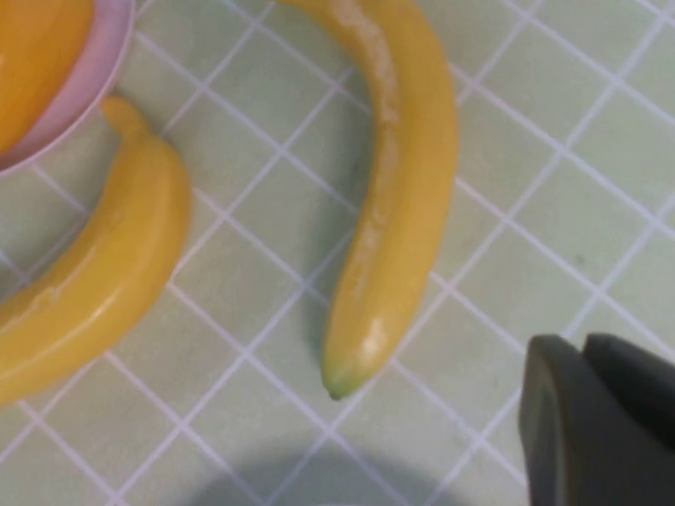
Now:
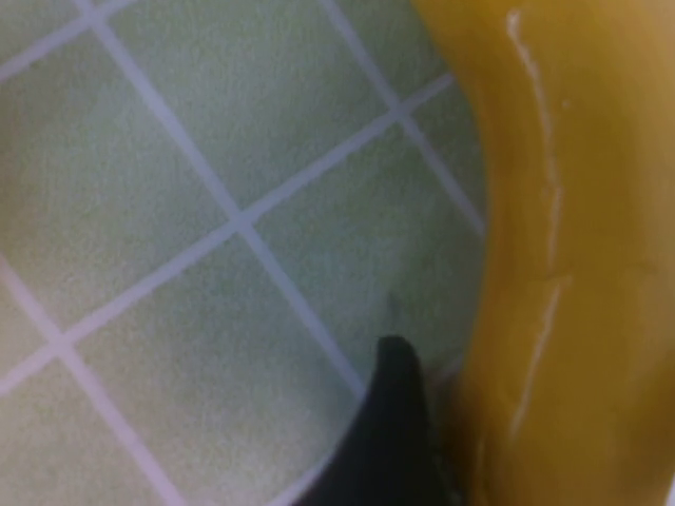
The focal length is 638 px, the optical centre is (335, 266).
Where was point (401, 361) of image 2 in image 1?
on the gripper
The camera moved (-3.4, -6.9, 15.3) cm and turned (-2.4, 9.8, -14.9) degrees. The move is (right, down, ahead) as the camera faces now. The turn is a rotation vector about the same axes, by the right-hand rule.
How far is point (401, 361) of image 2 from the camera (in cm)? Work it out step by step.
Same point in image 1: it moves with the camera, so can't triangulate
Depth ≈ 10.6 cm
